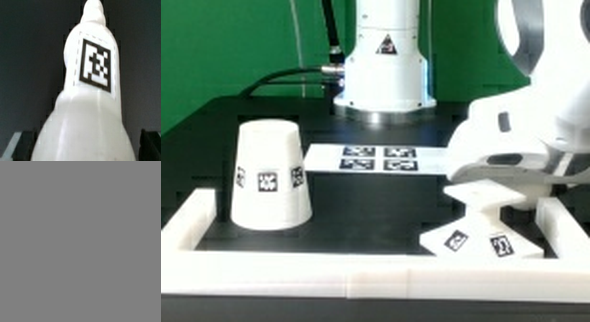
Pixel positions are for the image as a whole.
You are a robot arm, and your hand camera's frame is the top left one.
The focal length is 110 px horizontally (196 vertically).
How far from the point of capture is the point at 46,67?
11.9cm

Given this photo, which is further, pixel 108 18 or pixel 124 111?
pixel 108 18

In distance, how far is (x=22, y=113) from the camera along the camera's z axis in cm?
10.7

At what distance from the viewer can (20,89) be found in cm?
11.3

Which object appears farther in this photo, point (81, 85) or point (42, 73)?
point (42, 73)

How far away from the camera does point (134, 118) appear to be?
4.19 inches

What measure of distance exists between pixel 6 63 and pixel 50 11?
0.059 m

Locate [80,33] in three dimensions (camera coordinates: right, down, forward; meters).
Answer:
(-0.001, -0.018, 0.078)

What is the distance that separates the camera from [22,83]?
114 millimetres

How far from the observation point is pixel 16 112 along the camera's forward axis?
107 mm

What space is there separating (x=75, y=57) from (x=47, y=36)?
72 millimetres

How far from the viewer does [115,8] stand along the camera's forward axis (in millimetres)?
141

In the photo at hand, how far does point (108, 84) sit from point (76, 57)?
2.1cm

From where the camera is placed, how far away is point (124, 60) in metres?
0.123

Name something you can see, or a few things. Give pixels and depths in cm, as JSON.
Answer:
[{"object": "bulb", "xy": [80, 118], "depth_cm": 5.2}]

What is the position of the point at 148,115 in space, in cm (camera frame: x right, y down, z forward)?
(6.3, 2.0, 10.7)

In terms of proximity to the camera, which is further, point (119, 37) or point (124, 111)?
point (119, 37)
